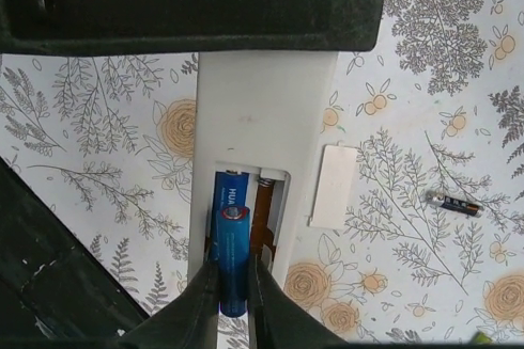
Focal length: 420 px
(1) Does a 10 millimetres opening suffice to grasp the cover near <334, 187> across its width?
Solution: No
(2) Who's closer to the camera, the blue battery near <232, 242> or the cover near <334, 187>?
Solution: The blue battery
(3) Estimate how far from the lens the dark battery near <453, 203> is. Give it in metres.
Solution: ~0.305 metres
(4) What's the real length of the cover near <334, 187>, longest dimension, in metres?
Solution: ~0.061 metres
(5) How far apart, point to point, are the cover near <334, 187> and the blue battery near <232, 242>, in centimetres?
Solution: ~18.8 centimetres
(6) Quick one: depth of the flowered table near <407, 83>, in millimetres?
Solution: ~291 millimetres
